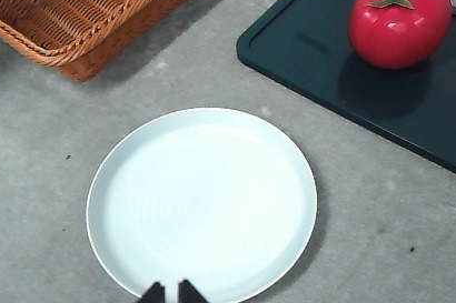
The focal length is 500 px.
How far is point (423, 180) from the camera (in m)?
0.40
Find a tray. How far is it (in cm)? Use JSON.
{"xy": [428, 91], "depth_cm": 43.2}
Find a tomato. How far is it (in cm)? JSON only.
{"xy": [399, 18], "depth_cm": 40.2}
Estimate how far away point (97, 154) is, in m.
0.47
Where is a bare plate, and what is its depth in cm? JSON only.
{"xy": [200, 203], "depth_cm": 41.7}
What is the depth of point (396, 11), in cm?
40.4
